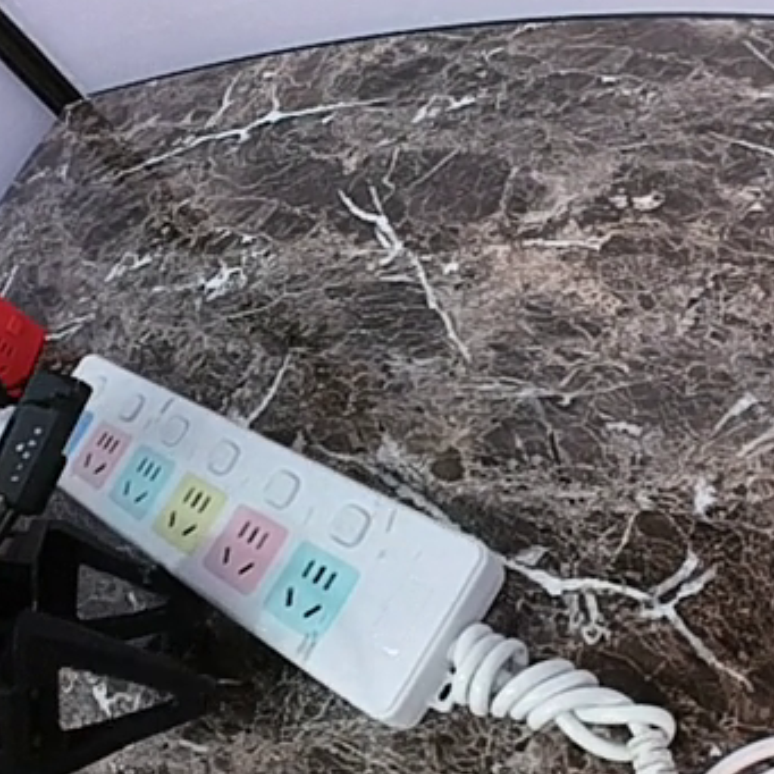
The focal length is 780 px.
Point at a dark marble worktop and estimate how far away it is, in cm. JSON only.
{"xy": [666, 271], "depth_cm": 33.9}
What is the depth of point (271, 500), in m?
0.346
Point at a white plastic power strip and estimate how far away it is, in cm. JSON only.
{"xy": [393, 611], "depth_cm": 29.6}
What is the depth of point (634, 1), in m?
0.437
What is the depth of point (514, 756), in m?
0.280
